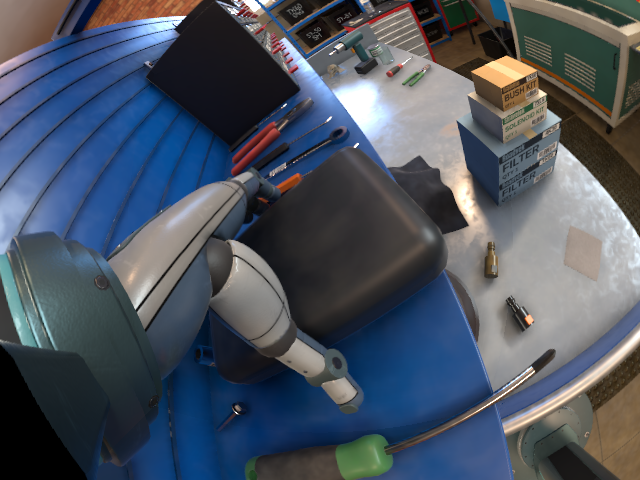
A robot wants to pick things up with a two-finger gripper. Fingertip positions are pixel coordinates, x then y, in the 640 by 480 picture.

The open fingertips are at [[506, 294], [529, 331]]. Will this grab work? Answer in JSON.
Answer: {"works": true}

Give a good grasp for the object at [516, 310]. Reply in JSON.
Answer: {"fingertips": [[507, 321], [526, 305]]}

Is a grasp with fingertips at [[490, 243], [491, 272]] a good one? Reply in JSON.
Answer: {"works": false, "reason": "finger_hits_object"}

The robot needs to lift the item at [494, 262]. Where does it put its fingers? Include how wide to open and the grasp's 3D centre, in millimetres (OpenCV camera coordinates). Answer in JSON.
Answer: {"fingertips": [[479, 260], [502, 261]], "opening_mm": 49, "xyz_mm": [340, 42, 405]}

